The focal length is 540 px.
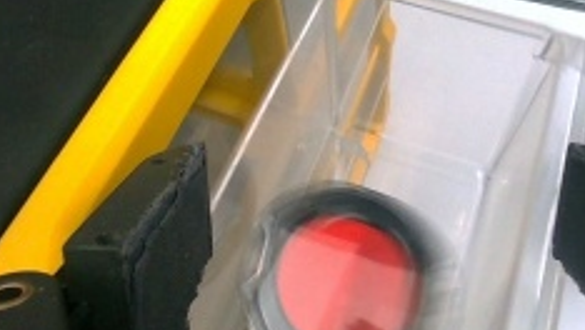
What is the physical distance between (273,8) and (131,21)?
0.153 ft

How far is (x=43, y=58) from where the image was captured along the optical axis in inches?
4.92

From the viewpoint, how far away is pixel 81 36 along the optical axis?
12.7 cm

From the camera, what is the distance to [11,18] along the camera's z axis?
5.21 inches

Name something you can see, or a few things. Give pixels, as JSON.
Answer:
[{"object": "round black-rimmed red disc", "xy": [346, 283]}]

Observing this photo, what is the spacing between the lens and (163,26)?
0.419 ft

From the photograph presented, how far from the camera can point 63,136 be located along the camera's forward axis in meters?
0.116

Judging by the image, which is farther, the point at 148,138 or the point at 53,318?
the point at 148,138

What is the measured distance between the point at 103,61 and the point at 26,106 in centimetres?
1.8

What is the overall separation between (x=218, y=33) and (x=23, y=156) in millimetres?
53

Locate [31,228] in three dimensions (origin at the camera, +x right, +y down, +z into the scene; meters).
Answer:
(-0.048, 0.012, 0.106)

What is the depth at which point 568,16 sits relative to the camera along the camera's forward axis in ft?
1.608

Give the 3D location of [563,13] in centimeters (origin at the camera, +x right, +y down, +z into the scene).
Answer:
(25.9, -14.4, 49.2)

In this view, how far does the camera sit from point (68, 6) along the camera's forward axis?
0.133 m

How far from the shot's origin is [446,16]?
162 millimetres
